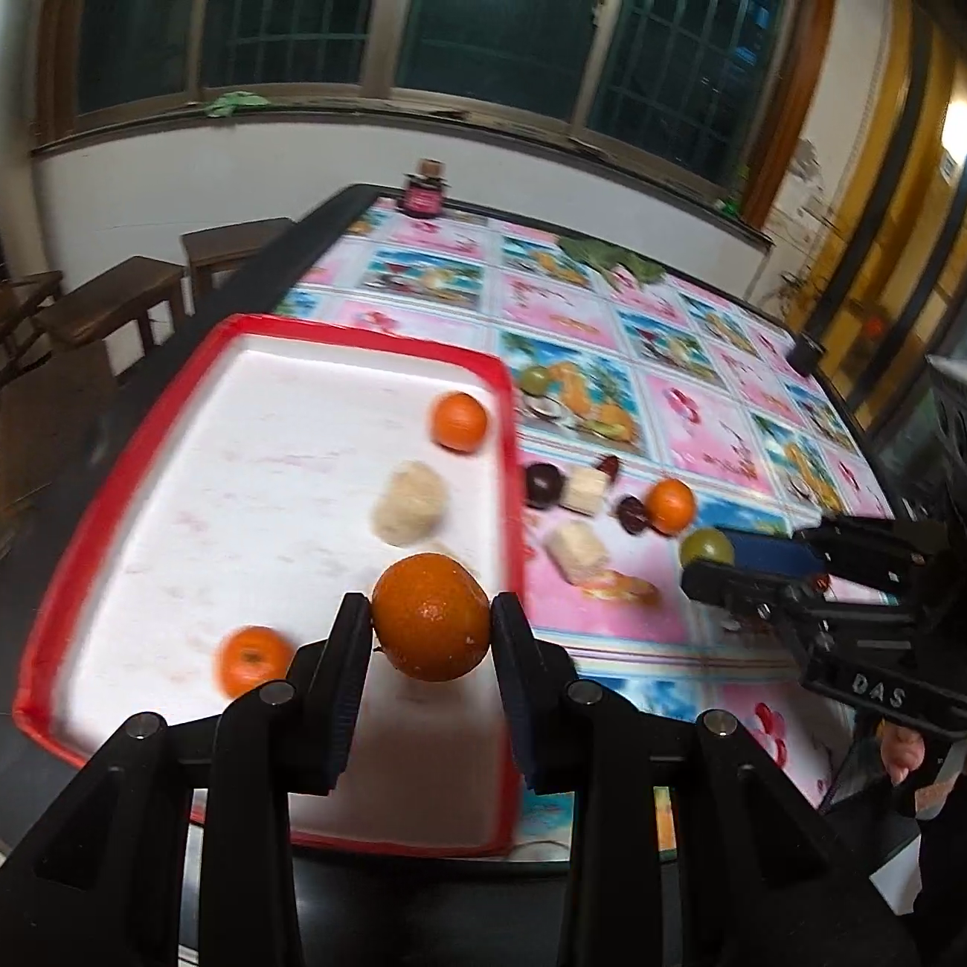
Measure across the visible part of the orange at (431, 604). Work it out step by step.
Physical size ≈ 3.5 cm
Edges: (431, 552), (431, 682)
Apparent size = 682 − 552 = 130 px
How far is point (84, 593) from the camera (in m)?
0.167
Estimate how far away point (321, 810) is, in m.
0.145
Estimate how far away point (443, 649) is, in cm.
11.0
